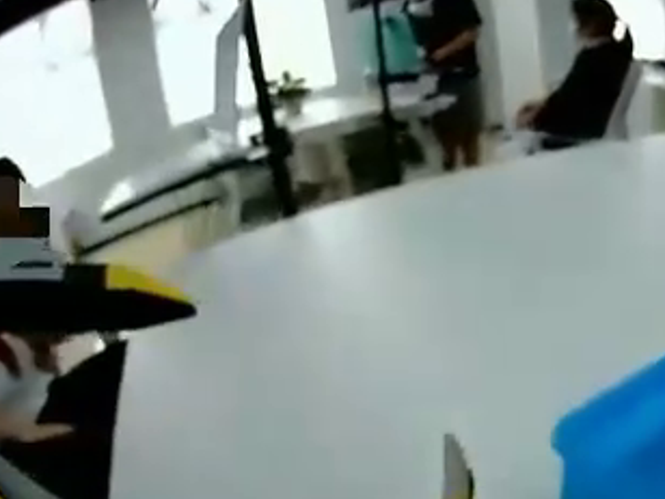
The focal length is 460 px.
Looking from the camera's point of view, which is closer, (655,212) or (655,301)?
(655,301)

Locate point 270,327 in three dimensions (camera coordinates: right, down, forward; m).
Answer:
(-0.058, 0.070, 0.417)

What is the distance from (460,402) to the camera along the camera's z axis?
26.9 cm

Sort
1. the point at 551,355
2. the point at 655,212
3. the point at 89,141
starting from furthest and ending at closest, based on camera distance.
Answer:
the point at 89,141 > the point at 655,212 > the point at 551,355

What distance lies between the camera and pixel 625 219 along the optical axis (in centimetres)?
46.2

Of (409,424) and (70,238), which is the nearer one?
(409,424)

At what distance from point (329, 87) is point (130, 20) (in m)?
2.11

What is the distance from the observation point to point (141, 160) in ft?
13.36

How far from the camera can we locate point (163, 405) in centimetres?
34.4

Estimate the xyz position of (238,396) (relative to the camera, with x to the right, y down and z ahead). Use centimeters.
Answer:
(-7.5, 10.8, 33.2)

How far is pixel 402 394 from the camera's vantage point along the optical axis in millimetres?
290

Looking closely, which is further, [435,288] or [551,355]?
[435,288]

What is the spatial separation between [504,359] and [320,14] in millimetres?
4312

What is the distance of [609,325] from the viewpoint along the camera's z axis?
0.969 ft

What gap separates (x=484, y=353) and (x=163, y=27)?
4425mm

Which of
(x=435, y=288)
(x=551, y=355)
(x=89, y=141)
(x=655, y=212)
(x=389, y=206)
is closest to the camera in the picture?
(x=551, y=355)

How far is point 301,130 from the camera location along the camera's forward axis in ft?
6.68

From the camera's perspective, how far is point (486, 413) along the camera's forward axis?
0.25 m

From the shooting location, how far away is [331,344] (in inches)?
14.43

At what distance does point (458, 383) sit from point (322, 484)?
11.4cm

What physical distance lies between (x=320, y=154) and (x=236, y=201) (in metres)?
0.97

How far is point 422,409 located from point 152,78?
4377mm

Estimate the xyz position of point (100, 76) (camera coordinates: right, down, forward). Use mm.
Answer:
(-2301, -1644, 3753)
